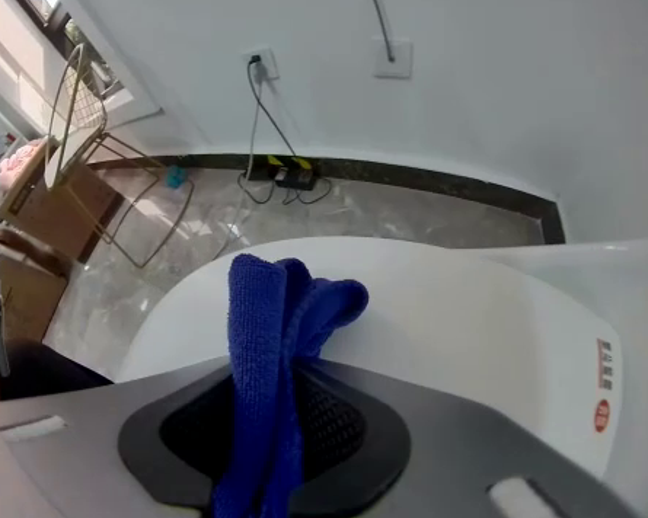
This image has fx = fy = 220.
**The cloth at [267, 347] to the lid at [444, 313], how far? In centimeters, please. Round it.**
14 cm

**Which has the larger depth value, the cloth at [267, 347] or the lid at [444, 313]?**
The lid

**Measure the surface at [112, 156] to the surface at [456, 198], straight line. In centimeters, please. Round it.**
194 cm

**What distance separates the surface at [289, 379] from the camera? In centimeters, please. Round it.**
9 cm

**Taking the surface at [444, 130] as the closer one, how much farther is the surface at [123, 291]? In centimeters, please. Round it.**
15 cm

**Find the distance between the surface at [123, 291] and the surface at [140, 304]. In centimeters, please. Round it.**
15 cm

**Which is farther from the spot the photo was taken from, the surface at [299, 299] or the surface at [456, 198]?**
The surface at [456, 198]

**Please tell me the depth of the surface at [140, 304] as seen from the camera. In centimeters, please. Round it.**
65 cm

